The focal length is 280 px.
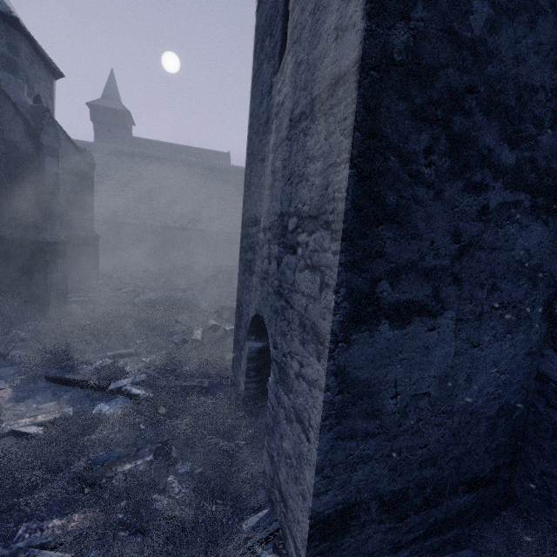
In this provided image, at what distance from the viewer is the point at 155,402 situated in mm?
4348

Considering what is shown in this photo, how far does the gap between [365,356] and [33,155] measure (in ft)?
29.4

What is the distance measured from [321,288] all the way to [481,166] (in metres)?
1.56

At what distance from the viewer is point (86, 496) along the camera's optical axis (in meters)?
2.78

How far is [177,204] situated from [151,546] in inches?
853

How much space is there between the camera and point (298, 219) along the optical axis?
254 cm

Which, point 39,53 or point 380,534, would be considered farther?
point 39,53

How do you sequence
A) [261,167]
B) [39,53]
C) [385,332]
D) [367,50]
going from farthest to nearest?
[39,53] → [261,167] → [385,332] → [367,50]

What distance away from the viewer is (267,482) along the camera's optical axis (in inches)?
123

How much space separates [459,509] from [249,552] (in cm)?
207

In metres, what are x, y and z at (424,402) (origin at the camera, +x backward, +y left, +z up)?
(-2.35, -1.23, -1.05)

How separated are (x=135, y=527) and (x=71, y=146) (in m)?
11.5

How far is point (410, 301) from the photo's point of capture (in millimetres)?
2133

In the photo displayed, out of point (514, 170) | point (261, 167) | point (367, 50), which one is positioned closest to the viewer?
point (367, 50)

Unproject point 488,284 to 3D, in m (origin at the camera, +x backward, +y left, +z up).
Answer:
(-2.38, -1.80, -0.05)

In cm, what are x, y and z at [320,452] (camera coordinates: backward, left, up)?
(-208, -31, -129)

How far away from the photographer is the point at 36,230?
7141mm

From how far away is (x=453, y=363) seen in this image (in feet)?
7.86

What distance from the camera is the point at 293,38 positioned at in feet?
9.27

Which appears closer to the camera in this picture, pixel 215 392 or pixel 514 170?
pixel 514 170

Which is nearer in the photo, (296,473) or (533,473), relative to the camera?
(296,473)

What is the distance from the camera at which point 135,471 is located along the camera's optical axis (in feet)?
10.3

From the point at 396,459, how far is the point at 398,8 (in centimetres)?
328
